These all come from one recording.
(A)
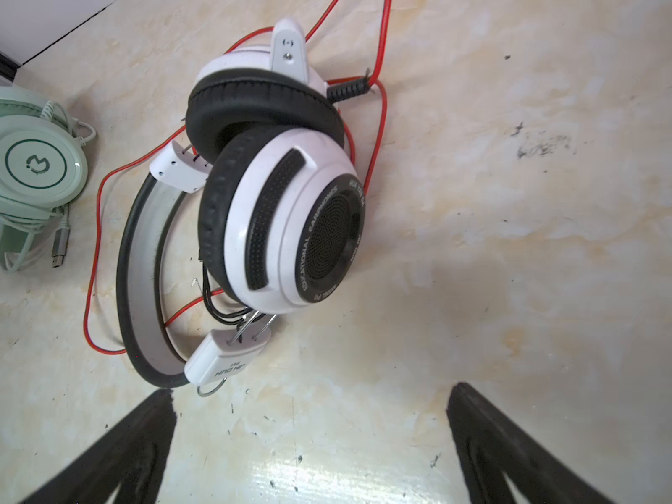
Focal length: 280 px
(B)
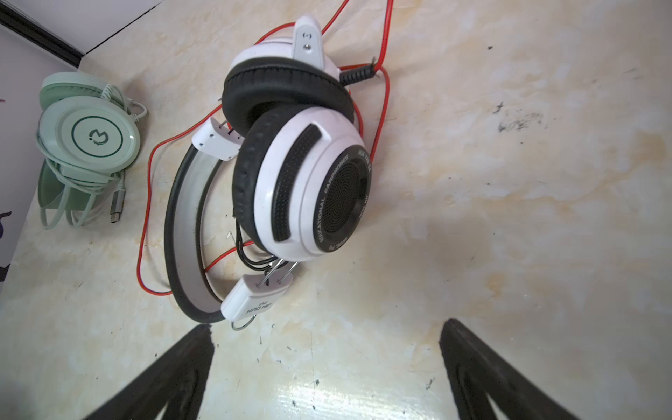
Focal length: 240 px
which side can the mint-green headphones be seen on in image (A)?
left
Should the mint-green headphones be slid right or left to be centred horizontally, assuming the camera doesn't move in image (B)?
right
